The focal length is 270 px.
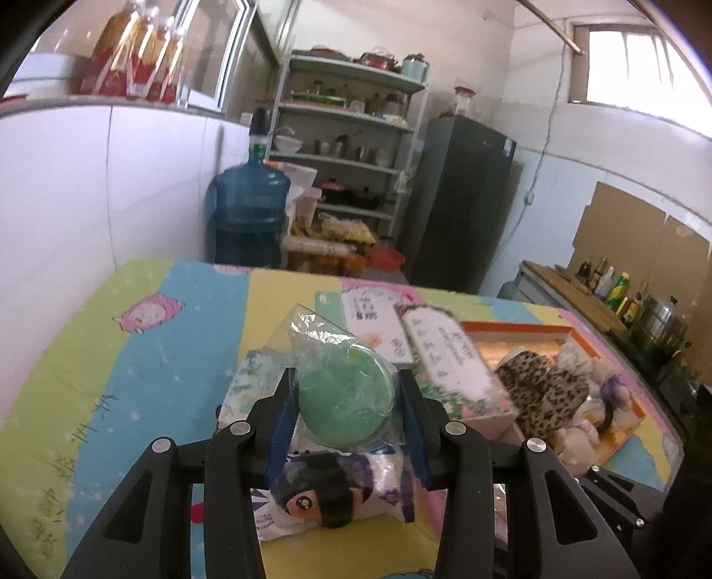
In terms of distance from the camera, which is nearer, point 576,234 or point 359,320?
point 359,320

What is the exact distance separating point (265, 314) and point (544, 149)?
2.27 meters

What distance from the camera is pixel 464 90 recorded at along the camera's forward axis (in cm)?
156.8

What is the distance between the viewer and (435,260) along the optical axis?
2003 millimetres

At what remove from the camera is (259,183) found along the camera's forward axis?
0.80 m

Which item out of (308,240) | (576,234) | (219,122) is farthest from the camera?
(576,234)

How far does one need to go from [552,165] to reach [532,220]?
1.557 feet

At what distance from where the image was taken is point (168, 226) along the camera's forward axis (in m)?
0.52

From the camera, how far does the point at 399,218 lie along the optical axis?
2196 millimetres

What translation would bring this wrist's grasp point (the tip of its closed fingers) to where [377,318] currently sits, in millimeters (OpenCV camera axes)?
(21, -24, 84)

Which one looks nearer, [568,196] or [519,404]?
[519,404]

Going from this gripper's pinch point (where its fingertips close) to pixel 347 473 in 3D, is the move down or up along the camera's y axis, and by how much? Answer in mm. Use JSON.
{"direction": "down", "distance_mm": 63}

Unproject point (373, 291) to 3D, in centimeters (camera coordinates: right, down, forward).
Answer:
(3.3, -2.0, 40.4)

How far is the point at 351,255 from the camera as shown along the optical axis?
1.00 m

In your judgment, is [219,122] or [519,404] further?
[219,122]

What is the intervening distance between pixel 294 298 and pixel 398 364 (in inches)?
7.90

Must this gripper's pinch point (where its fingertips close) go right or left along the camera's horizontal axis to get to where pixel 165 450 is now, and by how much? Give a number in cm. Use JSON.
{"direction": "left", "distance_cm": 5.2}

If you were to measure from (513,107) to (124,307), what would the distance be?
2846 millimetres

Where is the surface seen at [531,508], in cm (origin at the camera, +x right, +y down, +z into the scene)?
(4.4, 4.9, 4.1)

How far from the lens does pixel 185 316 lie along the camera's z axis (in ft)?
0.88

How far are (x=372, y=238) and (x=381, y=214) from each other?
0.62 meters

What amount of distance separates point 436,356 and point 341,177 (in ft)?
6.92

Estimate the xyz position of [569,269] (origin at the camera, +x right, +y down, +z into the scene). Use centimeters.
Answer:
(138.8, -22.4, 132.9)

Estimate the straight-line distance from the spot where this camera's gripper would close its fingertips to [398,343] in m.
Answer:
0.07

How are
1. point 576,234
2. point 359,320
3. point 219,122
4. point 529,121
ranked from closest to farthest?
point 359,320 < point 219,122 < point 576,234 < point 529,121

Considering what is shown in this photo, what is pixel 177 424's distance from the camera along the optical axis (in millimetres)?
164

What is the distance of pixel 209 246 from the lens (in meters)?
0.87
